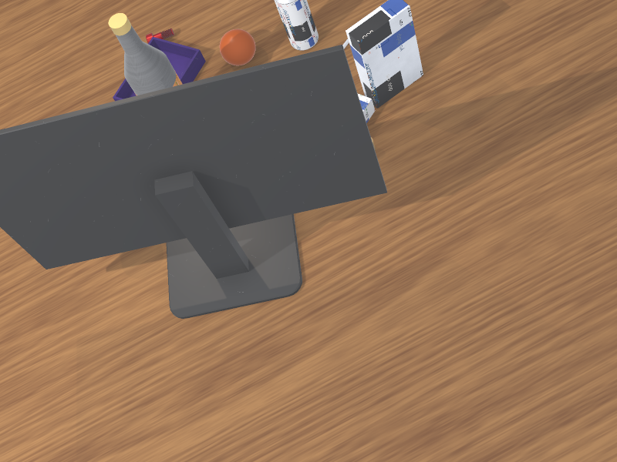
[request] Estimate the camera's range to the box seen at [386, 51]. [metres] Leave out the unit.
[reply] 1.50
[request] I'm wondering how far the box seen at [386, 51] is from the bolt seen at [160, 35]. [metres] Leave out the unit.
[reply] 0.49
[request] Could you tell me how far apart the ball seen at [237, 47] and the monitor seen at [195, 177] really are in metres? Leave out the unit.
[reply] 0.46
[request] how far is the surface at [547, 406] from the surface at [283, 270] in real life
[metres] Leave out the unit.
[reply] 0.45
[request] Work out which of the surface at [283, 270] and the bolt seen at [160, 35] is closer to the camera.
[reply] surface at [283, 270]
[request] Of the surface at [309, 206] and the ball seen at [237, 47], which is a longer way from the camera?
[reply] ball seen at [237, 47]
